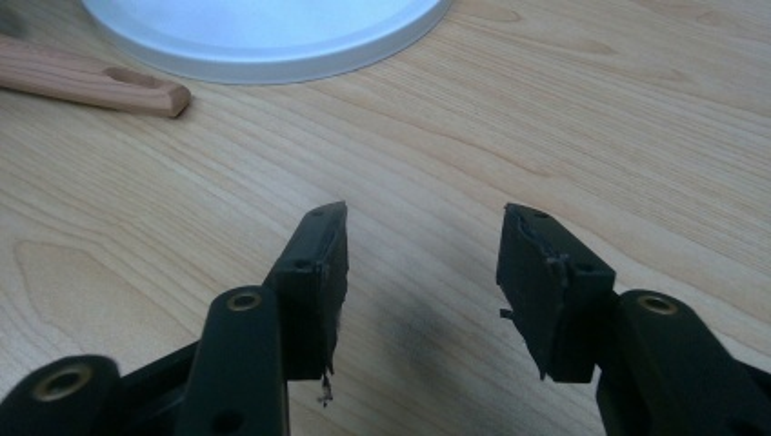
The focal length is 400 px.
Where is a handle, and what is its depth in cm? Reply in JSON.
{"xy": [46, 71], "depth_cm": 15.5}
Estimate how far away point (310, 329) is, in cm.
7.4
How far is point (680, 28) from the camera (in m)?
0.210
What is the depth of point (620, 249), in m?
0.143
